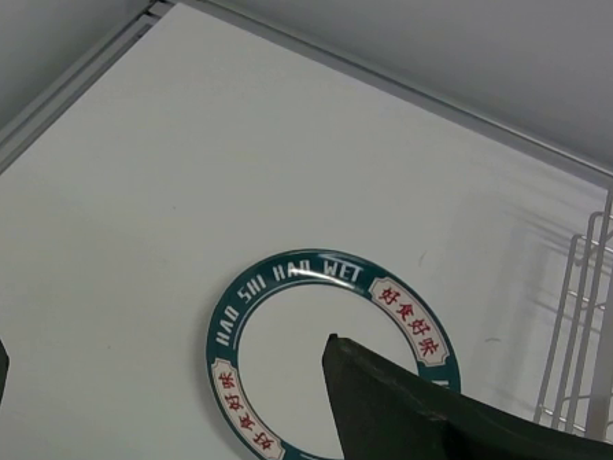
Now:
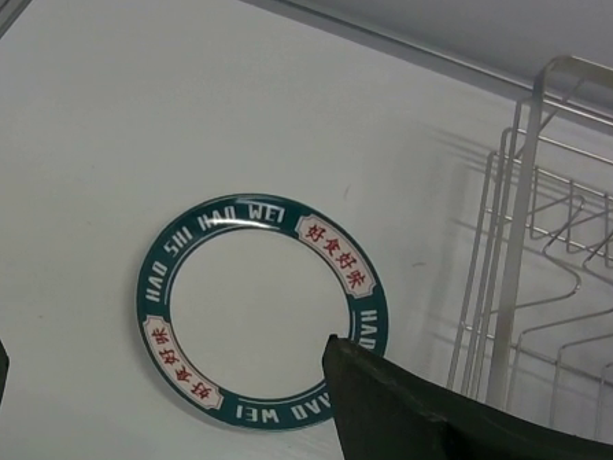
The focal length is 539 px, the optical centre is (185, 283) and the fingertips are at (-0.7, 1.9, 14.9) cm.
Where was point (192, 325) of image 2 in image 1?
[259, 372]
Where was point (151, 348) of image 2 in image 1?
[217, 391]
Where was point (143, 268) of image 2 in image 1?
[215, 311]
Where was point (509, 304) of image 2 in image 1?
[603, 394]
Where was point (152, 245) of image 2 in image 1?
[227, 289]
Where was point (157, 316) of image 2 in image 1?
[225, 360]
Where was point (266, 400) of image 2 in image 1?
[328, 459]
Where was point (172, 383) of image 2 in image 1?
[235, 430]
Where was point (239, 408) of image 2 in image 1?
out of view
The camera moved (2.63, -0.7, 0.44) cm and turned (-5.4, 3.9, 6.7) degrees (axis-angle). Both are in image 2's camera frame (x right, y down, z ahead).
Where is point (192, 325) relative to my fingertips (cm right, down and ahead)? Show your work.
Match in image 1: (259, 372)
Lens distortion: small
Corrected for the turn = (259, 372) rotated by (5.4, -3.9, -6.7) degrees = (228, 313)
Parallax in x = 228 − 192 = 36 px
Pixels from centre = 228 − 185 = 43 px
Depth = (focal length × move right − pixels from centre × move ahead) / parallax = (539 × 2.63 − 43 × 0.44) / 36 = (1417.57 − 18.92) / 36 = 1398.65 / 36 = 38.9 cm
Right of the camera = (x − centre x) × depth / focal length = (192 − 185) × 38.9 / 539 = 0.5 cm
Down from the camera = (y − centre y) × depth / focal length = (325 − 283) × 38.9 / 539 = 3.0 cm
Offset = (right, down, depth) − fingertips = (0.5, 3.0, 38.9) − (-0.7, 1.9, 14.9) = (1.2, 1.1, 24.0) cm
If I closed now, would that point be between the fingertips? no
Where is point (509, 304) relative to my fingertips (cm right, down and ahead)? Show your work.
Match in image 1: (603, 394)
Lens distortion: small
Corrected for the turn = (603, 394) rotated by (5.4, -3.9, -6.7) degrees = (550, 294)
Parallax in x = 550 − 509 = 41 px
Pixels from centre = 550 − 185 = 365 px
Depth = (focal length × move right − pixels from centre × move ahead) / parallax = (539 × 2.63 − 365 × 0.44) / 41 = (1417.57 − 160.6) / 41 = 1256.97 / 41 = 30.7 cm
Right of the camera = (x − centre x) × depth / focal length = (509 − 185) × 30.7 / 539 = 18.5 cm
Down from the camera = (y − centre y) × depth / focal length = (304 − 283) × 30.7 / 539 = 1.2 cm
Offset = (right, down, depth) − fingertips = (18.5, 1.2, 30.7) − (-0.7, 1.9, 14.9) = (19.2, -0.7, 15.8) cm
If I closed now, would that point be between the fingertips? no
